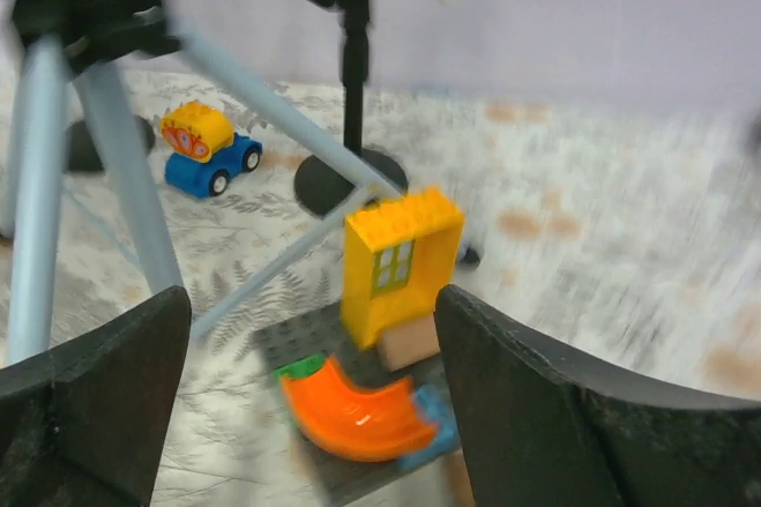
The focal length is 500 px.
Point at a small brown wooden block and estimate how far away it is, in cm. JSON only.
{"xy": [409, 340], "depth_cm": 32.4}
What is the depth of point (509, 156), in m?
0.528
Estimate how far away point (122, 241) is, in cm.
43.6
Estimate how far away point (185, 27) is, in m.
0.197
